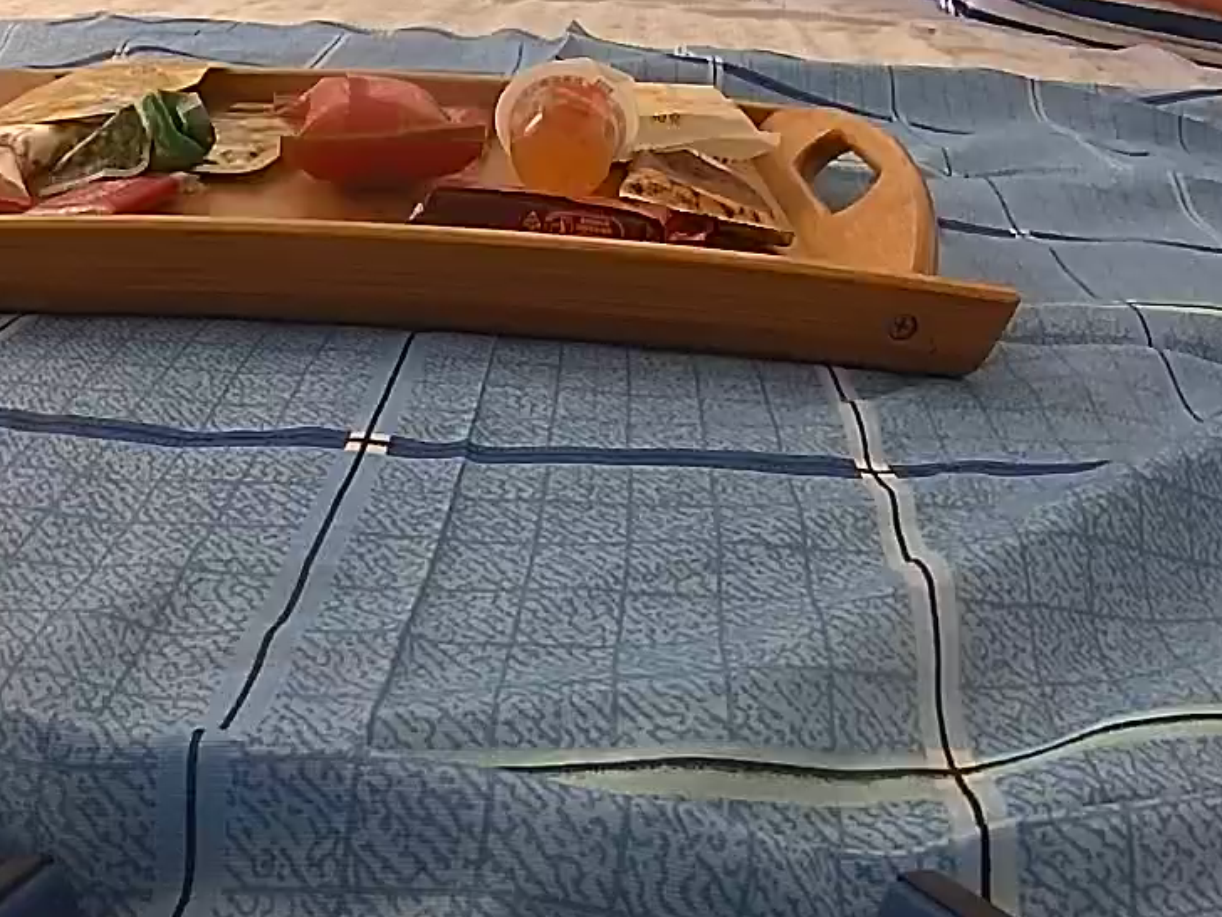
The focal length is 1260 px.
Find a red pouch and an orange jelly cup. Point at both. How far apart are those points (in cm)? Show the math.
Red pouch: pixel (381, 131), depth ~ 37.7 cm
Orange jelly cup: pixel (569, 126), depth ~ 39.0 cm
Gap in the image plane ~ 6.0 cm
Depth gap = 39.0 - 37.7 = 1.3 cm
Total distance = sqrt(gap in the image plane**2 + depth gap**2) = sqrt(6.0**2 + 1.3**2) = 6.1 cm
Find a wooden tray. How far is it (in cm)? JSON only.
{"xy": [339, 277], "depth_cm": 31.3}
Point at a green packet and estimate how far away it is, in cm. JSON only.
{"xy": [146, 135], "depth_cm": 38.8}
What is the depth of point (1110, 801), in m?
0.164
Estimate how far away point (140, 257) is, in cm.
31.2
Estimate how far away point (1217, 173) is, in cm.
61.4
